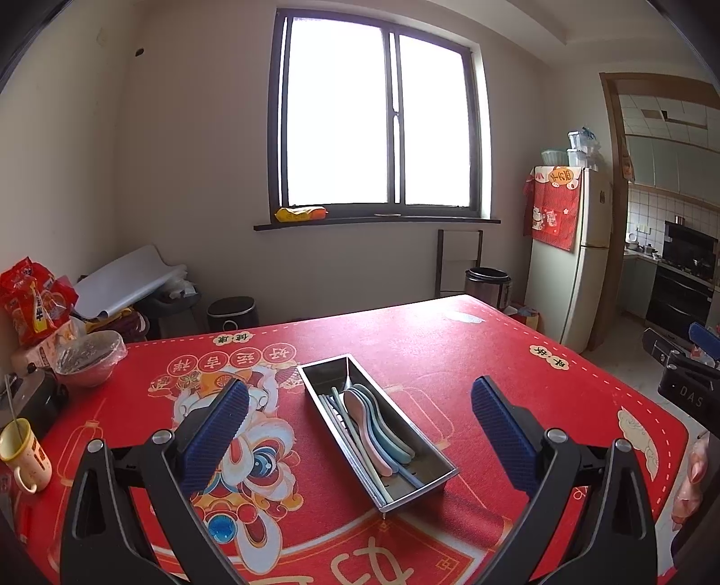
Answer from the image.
Prompt: What is the depth value of the spot at pixel (449, 181) in centimetres?
Response: 167.4 centimeters.

Prompt: i need the depth for the bench at (471, 355)
Answer in centimetres.
Response: 52.9 centimeters.

Prompt: Am I right that the spot at pixel (513, 380) is closer to the camera than the spot at pixel (315, 155), or not?
Response: Yes.

Prompt: what depth is the spot at pixel (580, 191) at
Answer in centimetres.
Response: 120.7 centimeters.

Prompt: Is the spot at pixel (545, 178) more in the foreground than the spot at pixel (277, 503)?
Response: No.

Prompt: how far apart the bench at (471, 355) and the spot at pixel (513, 380)
Answer in centimetres.
Response: 11.1 centimeters.

Prompt: Estimate the camera's range to the spot at pixel (322, 82). Answer in centimetres.
Response: 119.2 centimeters.

